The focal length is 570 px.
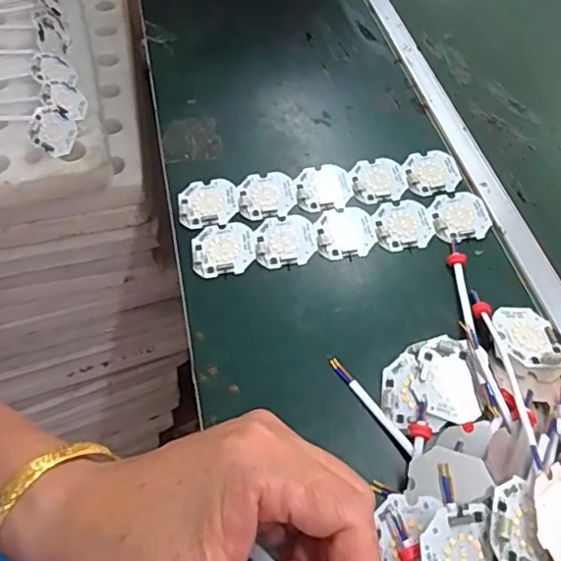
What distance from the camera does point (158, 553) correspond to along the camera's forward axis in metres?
0.197

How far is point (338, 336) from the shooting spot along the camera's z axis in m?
0.405

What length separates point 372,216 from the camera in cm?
45.5

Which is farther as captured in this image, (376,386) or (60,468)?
(376,386)

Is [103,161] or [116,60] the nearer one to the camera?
[103,161]

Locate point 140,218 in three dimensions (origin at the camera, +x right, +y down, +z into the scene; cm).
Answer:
(-15.6, -7.1, 64.8)

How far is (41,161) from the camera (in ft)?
1.854

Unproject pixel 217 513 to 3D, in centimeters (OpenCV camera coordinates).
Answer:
(-1.9, 7.4, 19.9)

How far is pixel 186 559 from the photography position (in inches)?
7.73

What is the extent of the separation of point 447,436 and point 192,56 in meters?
0.437

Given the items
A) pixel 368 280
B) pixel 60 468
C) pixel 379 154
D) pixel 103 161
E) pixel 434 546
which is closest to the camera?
pixel 60 468

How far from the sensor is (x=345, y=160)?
0.488 metres

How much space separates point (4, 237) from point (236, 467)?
1.650 ft

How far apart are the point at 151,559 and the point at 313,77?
460 mm

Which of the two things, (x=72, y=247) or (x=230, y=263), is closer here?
(x=230, y=263)

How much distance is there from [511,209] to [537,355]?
13.1 centimetres

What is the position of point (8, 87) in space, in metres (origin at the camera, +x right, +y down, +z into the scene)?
(-0.288, -0.206, 0.607)

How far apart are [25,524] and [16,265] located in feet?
1.608

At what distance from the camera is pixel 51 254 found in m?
0.657

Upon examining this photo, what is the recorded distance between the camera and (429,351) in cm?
38.5

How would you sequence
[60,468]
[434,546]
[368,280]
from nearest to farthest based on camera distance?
[60,468] → [434,546] → [368,280]

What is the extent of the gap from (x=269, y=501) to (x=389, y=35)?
512mm

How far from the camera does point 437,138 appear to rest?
1.639 feet
